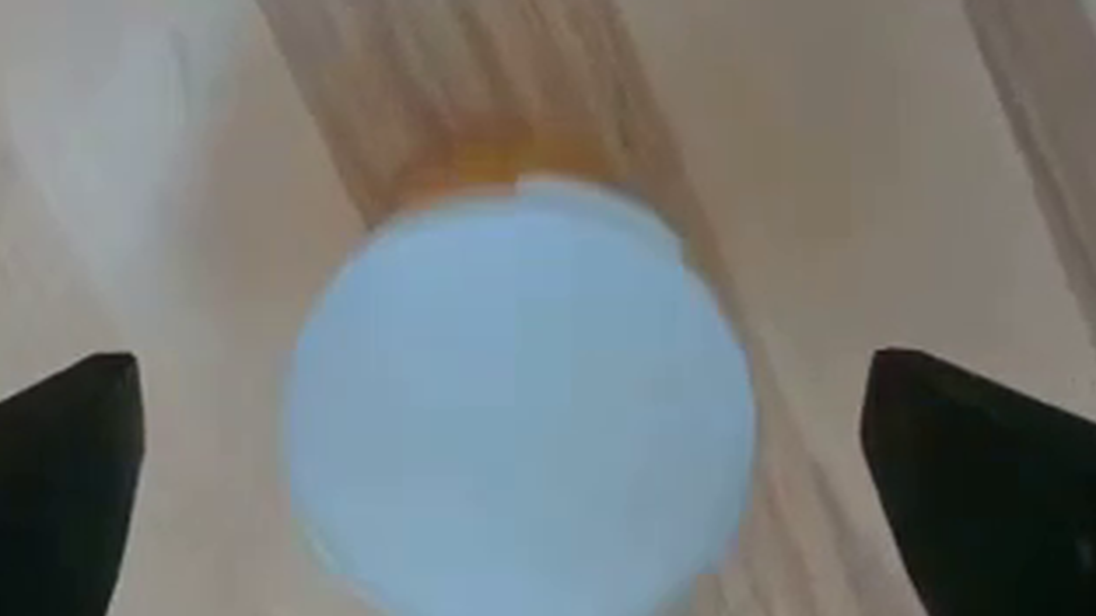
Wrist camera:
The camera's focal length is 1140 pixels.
Q1. How wide is the pill bottle, for grasping purposes? Report lengths in cm.
A1. 4.5

Q2. please estimate depth for the pill bottle
Report lengths in cm.
A2. 10.5

